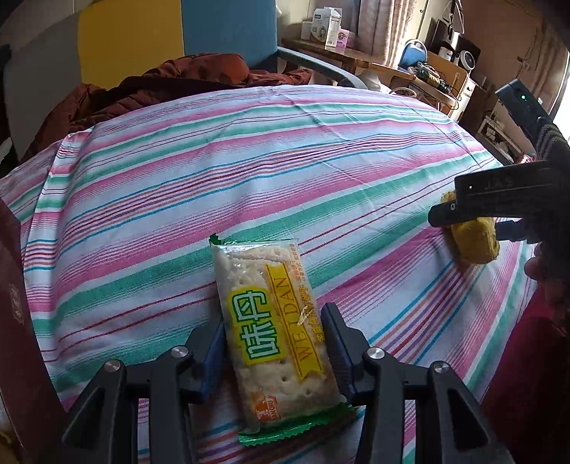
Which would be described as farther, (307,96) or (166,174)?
(307,96)

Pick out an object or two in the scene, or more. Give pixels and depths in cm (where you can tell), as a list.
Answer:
- rumpled rust-brown garment [175,83]: 34.6 cm
- chair [205,22]
- sock [475,243]: 14.7 cm
- dark red box [11,315]
- striped cloth [243,178]: 19.3 cm
- wooden desk [357,58]

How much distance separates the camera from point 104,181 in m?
0.170

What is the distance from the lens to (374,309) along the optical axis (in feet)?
0.440

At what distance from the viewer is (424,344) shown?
12.0 centimetres

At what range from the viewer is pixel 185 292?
12.3 centimetres

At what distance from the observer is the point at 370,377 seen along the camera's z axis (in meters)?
0.068

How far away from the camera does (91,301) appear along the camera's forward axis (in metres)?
0.105

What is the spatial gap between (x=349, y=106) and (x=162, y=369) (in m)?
0.421

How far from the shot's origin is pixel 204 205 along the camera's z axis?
6.61 inches

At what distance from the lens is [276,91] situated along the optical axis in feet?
1.124

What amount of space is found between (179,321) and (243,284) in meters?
0.045

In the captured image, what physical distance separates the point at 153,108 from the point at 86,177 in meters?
0.166

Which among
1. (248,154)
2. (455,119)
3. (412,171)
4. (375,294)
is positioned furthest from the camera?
(455,119)

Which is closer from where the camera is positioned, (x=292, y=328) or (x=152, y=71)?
(x=292, y=328)

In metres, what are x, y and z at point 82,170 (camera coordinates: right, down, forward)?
(-0.220, -0.073, 0.178)

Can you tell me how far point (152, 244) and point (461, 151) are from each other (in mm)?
535

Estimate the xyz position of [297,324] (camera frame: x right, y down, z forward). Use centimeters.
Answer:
(0.6, 4.1, 9.8)
